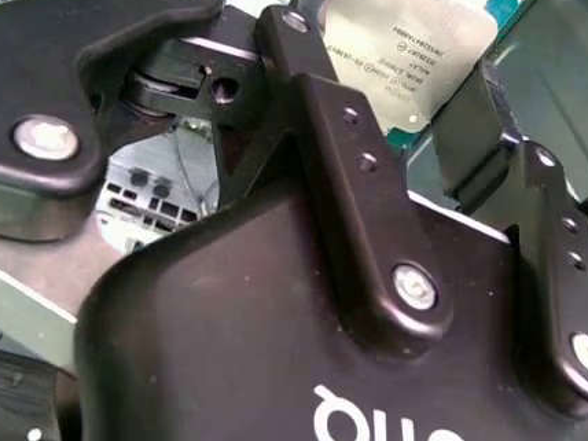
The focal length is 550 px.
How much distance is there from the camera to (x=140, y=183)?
0.29m

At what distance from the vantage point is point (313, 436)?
6.2 centimetres

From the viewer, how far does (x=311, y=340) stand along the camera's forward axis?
70 millimetres

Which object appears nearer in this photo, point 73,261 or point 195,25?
point 73,261

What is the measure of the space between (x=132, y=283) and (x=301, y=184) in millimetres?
34

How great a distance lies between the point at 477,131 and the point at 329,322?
95mm

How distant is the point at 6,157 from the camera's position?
69mm

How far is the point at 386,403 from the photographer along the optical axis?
0.07 meters

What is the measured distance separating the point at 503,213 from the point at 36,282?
3.62 inches

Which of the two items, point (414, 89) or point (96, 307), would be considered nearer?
point (96, 307)

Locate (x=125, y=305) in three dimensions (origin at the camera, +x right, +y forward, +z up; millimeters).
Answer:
(-19, 65, -10)

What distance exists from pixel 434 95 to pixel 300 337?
0.12 m

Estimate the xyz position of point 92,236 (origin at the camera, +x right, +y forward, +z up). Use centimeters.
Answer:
(-3.0, 8.4, -0.2)

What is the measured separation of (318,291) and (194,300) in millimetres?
18

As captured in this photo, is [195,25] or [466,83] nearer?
[195,25]

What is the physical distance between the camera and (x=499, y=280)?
0.10m

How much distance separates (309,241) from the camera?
0.268 ft

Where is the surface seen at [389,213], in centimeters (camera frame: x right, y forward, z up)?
(1.4, 8.2, 0.1)

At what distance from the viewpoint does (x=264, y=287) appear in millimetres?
73

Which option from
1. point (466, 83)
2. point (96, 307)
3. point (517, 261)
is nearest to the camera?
point (96, 307)

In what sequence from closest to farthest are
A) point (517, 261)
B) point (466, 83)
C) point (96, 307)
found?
point (96, 307)
point (517, 261)
point (466, 83)

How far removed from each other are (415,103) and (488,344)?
9.9 centimetres

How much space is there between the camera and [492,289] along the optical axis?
9.3cm
